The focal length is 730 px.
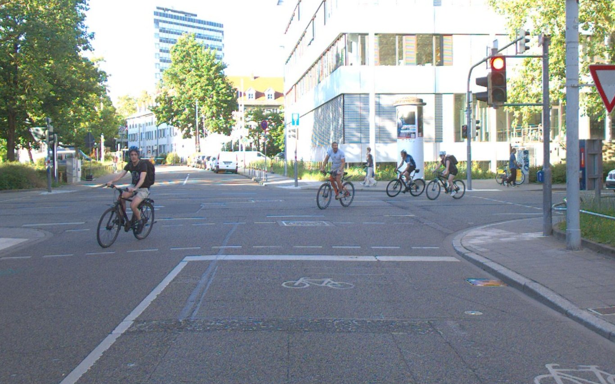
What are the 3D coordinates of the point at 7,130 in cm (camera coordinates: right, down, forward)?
(-1843, -363, 4504)

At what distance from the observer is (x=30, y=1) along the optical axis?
3184 centimetres

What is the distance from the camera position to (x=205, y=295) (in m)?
8.21

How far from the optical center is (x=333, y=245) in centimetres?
1282

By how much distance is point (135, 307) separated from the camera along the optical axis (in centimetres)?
779

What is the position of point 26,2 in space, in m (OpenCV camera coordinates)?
(-13.20, -8.51, 34.08)

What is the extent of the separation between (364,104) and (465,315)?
40258mm

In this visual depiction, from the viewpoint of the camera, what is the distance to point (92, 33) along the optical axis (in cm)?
4408

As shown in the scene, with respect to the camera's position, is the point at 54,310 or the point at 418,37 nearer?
the point at 54,310

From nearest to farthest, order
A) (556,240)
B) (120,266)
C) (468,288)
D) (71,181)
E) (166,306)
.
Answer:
(166,306) → (468,288) → (120,266) → (556,240) → (71,181)

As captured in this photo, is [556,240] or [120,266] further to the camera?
[556,240]

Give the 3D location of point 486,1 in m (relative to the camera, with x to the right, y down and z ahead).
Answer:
(9.95, -10.08, 39.73)

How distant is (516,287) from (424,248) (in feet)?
11.1

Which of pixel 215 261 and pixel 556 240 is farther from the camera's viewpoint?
pixel 556 240

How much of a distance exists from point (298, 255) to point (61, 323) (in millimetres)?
4968

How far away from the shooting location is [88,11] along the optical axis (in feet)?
117

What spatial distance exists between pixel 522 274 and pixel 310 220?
836 cm

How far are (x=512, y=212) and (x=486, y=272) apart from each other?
31.6 feet

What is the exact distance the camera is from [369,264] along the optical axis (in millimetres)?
10793

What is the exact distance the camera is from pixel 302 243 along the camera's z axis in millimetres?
13032

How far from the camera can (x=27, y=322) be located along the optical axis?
730 cm

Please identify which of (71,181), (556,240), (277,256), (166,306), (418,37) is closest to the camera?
(166,306)

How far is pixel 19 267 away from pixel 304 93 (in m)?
61.2
